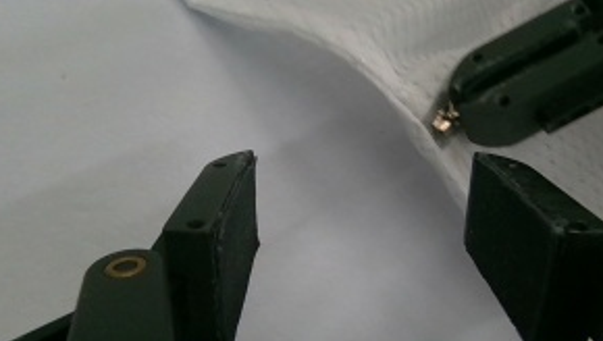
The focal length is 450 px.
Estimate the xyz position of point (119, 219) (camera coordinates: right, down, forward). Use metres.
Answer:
(-0.055, 0.015, 0.139)

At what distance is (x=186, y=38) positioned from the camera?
0.173m

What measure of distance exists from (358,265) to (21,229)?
10.4 cm

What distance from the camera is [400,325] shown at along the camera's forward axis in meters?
0.151

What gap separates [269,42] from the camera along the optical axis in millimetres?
182

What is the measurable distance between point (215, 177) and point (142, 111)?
0.077 m

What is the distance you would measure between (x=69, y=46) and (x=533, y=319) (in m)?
0.160

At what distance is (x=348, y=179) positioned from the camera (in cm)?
16.8

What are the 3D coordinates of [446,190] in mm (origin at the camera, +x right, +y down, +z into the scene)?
(58, 8, 179)

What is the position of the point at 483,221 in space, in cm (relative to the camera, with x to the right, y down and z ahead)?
(3.9, 1.1, 9.4)

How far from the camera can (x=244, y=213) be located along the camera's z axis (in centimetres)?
9.4

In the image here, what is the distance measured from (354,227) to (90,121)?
3.76 inches

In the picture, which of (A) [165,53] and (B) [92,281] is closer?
(B) [92,281]

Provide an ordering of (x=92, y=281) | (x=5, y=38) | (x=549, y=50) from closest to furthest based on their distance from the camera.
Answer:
1. (x=92, y=281)
2. (x=549, y=50)
3. (x=5, y=38)

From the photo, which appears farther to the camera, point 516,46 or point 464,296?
point 464,296

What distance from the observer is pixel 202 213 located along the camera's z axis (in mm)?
78

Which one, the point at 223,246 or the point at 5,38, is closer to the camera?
the point at 223,246

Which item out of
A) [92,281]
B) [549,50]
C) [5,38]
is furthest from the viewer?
[5,38]

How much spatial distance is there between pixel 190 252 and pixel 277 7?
0.401 feet

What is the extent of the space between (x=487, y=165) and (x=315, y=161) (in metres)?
0.083

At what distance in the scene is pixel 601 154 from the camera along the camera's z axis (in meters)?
0.202

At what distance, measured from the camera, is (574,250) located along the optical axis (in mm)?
68

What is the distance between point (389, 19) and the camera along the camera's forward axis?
6.40 inches
